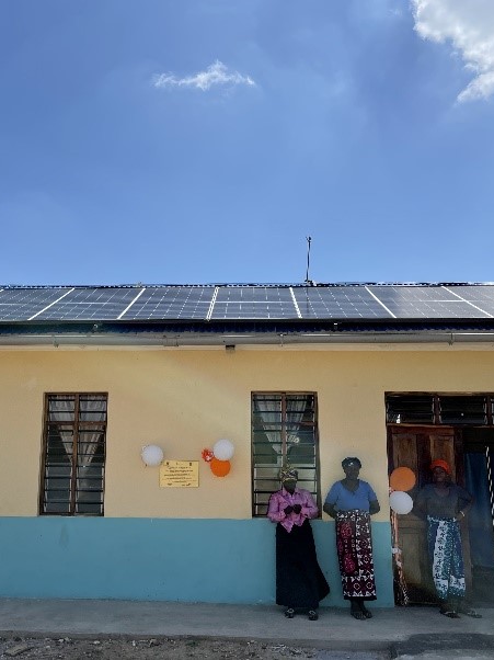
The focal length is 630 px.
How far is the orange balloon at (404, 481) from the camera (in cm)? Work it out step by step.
Opposite edges: (389, 479), (416, 479)
Real size ≈ 29.2 cm
Size in pixels = 416 - 389 = 27 px
Depth = focal length · real size / size in pixels = 630 · 29.2 / 27 = 681.3 cm
